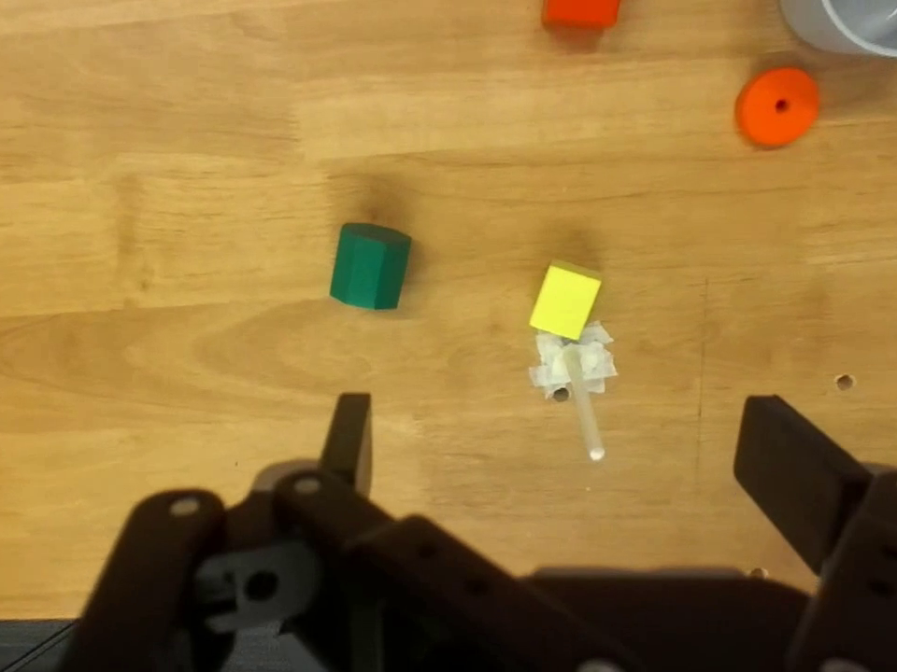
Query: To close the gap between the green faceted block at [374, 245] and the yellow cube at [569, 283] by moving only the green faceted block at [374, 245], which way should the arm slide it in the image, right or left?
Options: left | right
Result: right
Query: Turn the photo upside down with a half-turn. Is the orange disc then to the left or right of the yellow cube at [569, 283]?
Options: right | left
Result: left
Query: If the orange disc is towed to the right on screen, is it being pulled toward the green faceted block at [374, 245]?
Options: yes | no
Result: no
